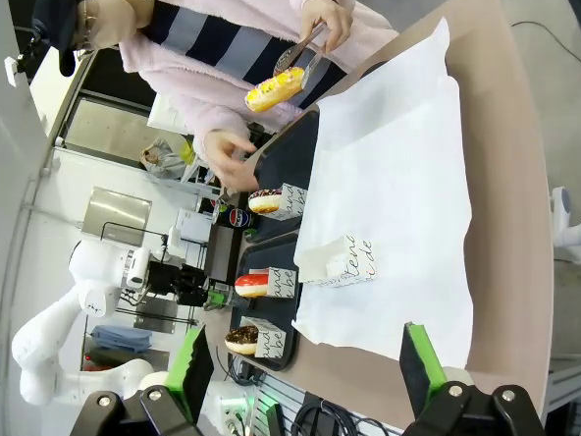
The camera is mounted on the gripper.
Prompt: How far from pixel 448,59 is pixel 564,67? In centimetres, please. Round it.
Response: 118

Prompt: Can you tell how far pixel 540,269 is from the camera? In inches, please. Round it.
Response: 10

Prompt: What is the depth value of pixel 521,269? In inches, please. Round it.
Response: 11

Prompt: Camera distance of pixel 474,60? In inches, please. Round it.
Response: 15

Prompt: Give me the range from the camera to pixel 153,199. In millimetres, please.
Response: 5012

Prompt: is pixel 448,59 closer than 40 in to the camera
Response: yes

